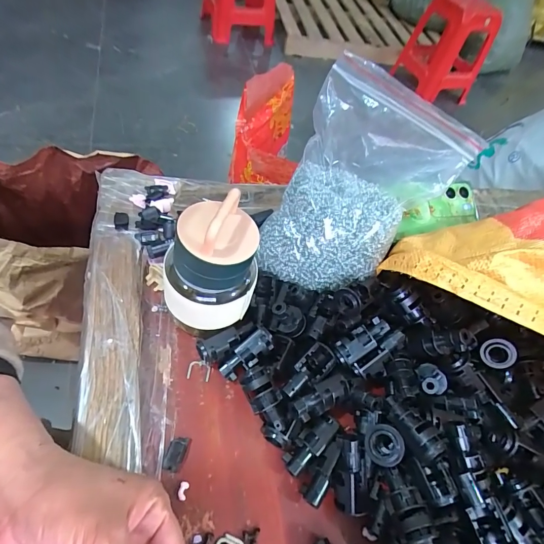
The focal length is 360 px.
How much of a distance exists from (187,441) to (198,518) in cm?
5.1

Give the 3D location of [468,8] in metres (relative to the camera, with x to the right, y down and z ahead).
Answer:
(0.971, -1.301, 1.753)

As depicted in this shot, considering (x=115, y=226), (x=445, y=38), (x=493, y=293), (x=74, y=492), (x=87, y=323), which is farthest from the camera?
(x=445, y=38)

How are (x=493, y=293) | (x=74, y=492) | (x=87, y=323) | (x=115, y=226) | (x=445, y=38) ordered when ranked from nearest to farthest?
(x=74, y=492) < (x=493, y=293) < (x=87, y=323) < (x=115, y=226) < (x=445, y=38)

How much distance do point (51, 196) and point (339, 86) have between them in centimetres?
63.3

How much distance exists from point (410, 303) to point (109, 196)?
0.321m

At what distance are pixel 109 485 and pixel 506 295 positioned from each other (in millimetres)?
288

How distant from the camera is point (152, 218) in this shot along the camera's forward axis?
1.203 feet

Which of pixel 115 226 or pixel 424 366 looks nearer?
pixel 424 366

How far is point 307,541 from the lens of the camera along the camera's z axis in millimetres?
259

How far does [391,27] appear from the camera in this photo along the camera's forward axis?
7.317 ft

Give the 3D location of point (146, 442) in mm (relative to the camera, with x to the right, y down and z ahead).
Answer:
(-96, 130, 271)

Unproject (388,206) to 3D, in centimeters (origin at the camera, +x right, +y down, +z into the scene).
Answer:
(10.9, -6.1, 33.1)

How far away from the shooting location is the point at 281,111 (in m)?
0.700

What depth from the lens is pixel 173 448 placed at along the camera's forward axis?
27.3 centimetres

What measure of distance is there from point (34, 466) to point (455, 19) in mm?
2287

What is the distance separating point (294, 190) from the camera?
1.098 feet

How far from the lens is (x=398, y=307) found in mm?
322

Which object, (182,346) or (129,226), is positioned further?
(129,226)

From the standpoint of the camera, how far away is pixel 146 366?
0.300m

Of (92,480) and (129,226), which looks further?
(129,226)

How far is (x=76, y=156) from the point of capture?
66.4 centimetres

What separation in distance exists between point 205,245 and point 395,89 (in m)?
0.205
